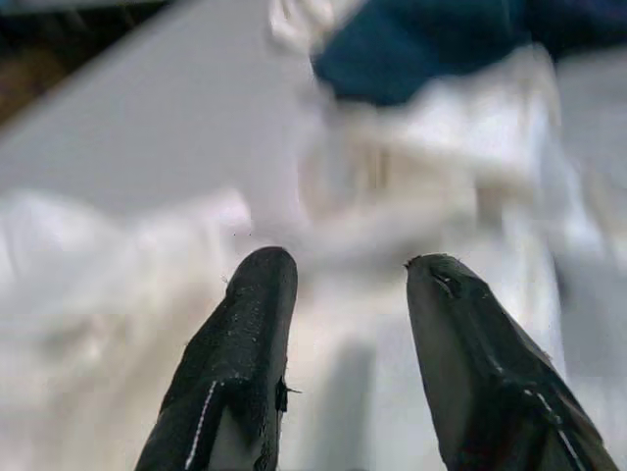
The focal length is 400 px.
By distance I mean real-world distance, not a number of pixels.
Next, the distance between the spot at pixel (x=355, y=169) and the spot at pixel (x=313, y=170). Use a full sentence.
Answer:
The distance of the spot at pixel (x=355, y=169) from the spot at pixel (x=313, y=170) is about 34 mm.
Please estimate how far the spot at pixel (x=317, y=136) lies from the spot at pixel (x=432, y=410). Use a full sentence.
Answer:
The direct distance between the spot at pixel (x=317, y=136) and the spot at pixel (x=432, y=410) works out to 300 mm.
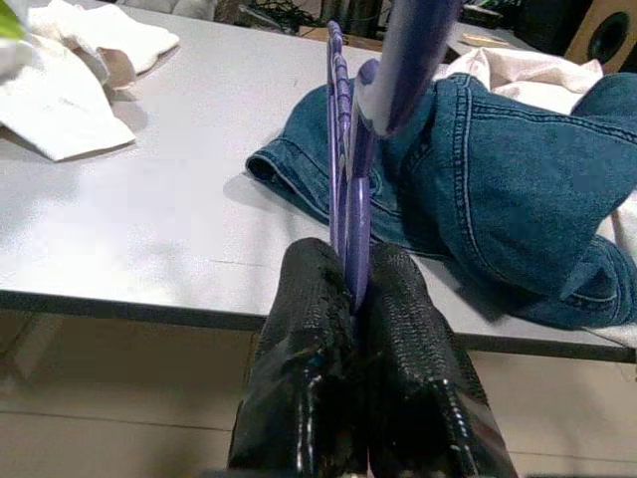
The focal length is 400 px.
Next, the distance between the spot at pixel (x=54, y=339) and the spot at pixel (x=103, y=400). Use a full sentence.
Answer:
The distance of the spot at pixel (x=54, y=339) from the spot at pixel (x=103, y=400) is about 193 mm.
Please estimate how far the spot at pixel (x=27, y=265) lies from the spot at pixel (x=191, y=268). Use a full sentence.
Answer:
The direct distance between the spot at pixel (x=27, y=265) and the spot at pixel (x=191, y=268) works out to 89 mm.
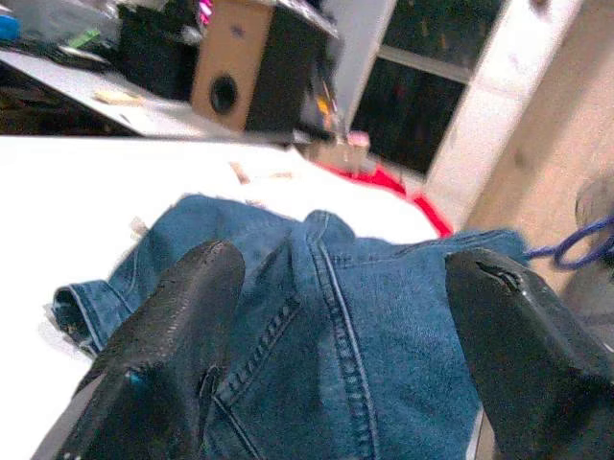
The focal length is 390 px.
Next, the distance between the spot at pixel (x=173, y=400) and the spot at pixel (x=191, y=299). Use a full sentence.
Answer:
The distance of the spot at pixel (x=173, y=400) from the spot at pixel (x=191, y=299) is about 17 mm.
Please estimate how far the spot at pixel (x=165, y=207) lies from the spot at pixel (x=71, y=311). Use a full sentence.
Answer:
The direct distance between the spot at pixel (x=165, y=207) and the spot at pixel (x=71, y=311) works out to 172 mm.
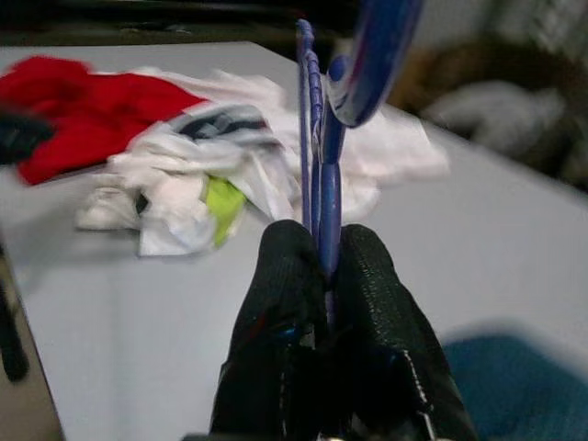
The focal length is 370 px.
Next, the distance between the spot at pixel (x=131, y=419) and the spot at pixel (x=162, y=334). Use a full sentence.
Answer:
The distance of the spot at pixel (x=131, y=419) from the spot at pixel (x=162, y=334) is about 61 mm.
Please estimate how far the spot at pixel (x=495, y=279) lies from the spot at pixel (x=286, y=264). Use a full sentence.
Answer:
The direct distance between the spot at pixel (x=495, y=279) and the spot at pixel (x=286, y=264) works out to 367 mm.
